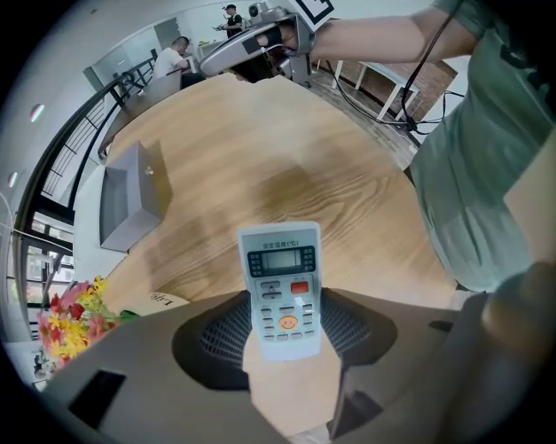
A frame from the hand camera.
What's the distance to the spot at <320, 307> from the camera position?
A) 0.326 meters
B) 0.628 meters
C) 0.088 meters
D) 0.170 meters
Answer:
C) 0.088 meters
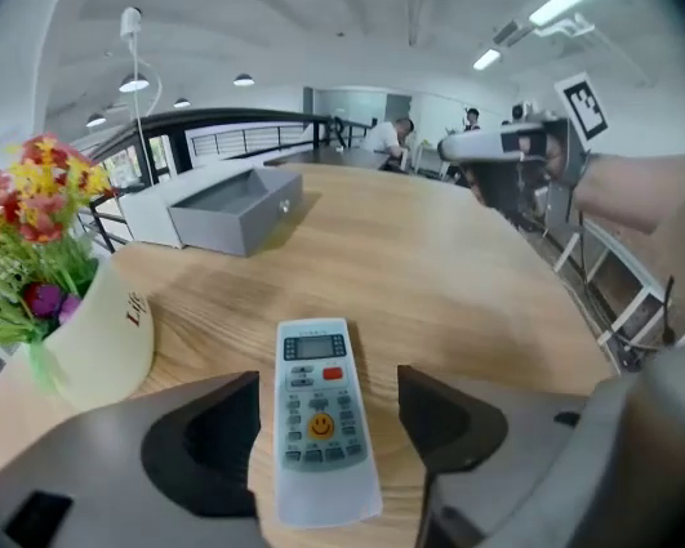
What's the distance to the spot at <430, 111> from the camera position?
A) 8.341 meters
B) 3.964 meters
Answer:
B) 3.964 meters
